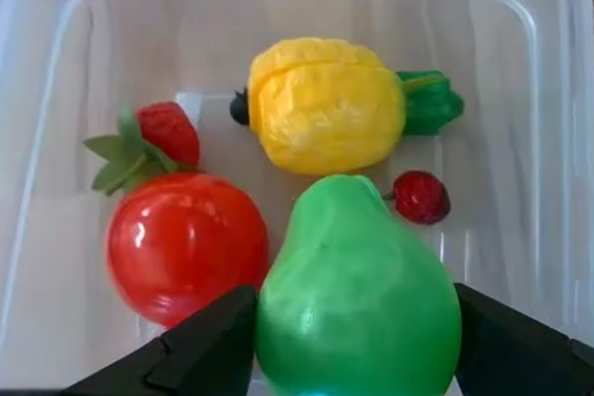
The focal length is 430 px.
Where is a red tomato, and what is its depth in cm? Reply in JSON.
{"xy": [187, 247], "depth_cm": 13.5}
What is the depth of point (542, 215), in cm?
17.8
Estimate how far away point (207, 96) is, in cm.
19.5
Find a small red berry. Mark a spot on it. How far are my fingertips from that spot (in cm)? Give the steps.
Where the fingertips would meet: pixel (359, 306), depth ≈ 11.0 cm
Small red berry: pixel (422, 198), depth ≈ 16.6 cm
Forward = object depth − fingertip depth = 16.6 − 11.0 = 5.6 cm
Right of the fingertips ≈ 3.0 cm
Down from the fingertips ≈ -3.2 cm
Straight-line distance = √(forward² + right² + down²) = √(5.6² + 3.0² + (-3.2)²) = 7.1 cm
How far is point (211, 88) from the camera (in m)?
0.20
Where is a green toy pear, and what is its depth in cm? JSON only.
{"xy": [356, 300], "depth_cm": 8.6}
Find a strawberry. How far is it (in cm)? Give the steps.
Pixel: (163, 131)
Edge pixels: (151, 104), (190, 165)
Size in pixels = √((190 − 151)² + (165 − 104)²) = 72 px
Physical size ≈ 2.8 cm
Distance = focal length × physical size ÷ size in pixels = 430 × 2.8 ÷ 72 = 16.7 cm
